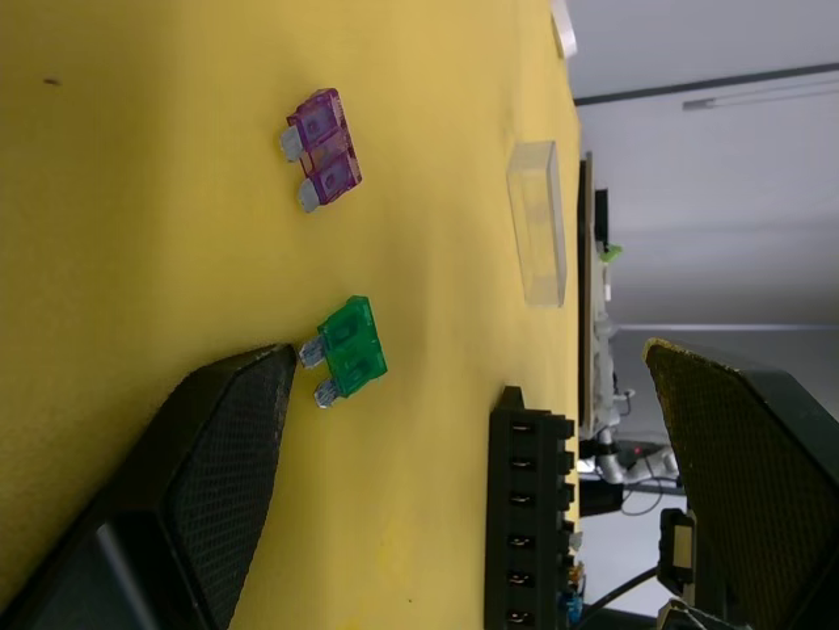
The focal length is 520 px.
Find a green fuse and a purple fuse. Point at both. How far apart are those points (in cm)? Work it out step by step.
Green fuse: at (348, 344), depth ≈ 10.5 cm
Purple fuse: at (316, 138), depth ≈ 9.7 cm
Gap across the image ≈ 4.0 cm
Depth gap = 10.5 - 9.7 = 0.8 cm
Total distance = √(gap across the image² + depth gap²) = √(4.0² + 0.8²) = 4.1 cm
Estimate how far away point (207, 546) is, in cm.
6.1
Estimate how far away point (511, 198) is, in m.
0.274
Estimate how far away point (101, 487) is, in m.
0.063
